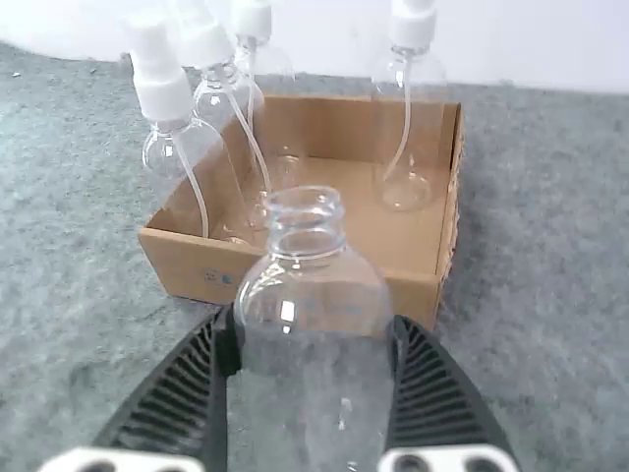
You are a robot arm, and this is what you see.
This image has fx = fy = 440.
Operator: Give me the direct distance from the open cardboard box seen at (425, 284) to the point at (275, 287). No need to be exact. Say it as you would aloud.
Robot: four inches
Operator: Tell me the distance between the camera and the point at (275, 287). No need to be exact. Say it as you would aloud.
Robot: five inches
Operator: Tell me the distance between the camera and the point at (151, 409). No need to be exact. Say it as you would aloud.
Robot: three inches
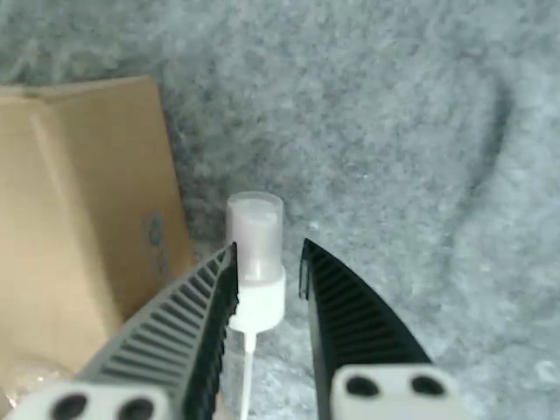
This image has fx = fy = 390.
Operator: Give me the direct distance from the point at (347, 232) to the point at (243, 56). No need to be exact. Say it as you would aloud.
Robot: three inches
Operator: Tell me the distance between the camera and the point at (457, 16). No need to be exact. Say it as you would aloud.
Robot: four inches
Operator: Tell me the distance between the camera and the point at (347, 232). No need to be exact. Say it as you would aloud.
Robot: six inches
